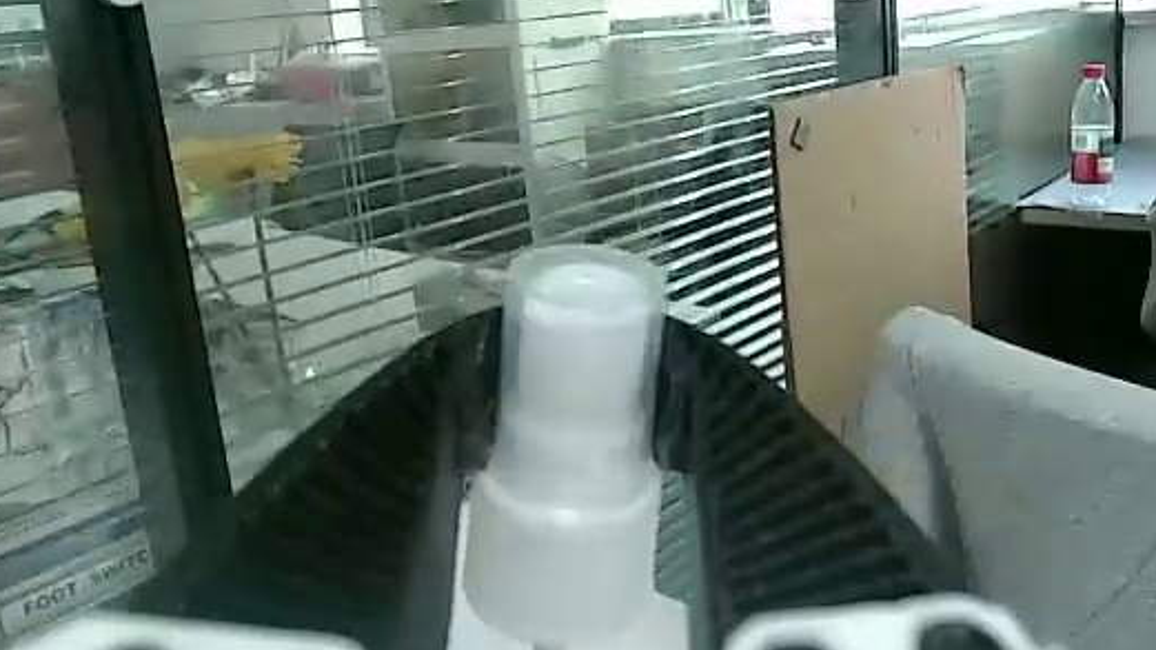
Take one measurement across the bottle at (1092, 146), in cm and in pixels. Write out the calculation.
True size ≈ 23.7 cm
Edge pixels: (1092, 63), (1092, 207)
Apparent size = 207 - 63 = 144 px
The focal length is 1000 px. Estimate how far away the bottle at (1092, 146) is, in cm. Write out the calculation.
Distance = focal length · true size / apparent size = 1000 · 23.7 / 144 = 164.6 cm
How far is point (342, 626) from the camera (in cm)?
8.1
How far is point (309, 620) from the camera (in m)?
0.08
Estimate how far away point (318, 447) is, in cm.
10.3
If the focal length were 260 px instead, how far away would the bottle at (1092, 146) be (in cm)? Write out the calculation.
Distance = focal length · true size / apparent size = 260 · 23.7 / 144 = 42.8 cm
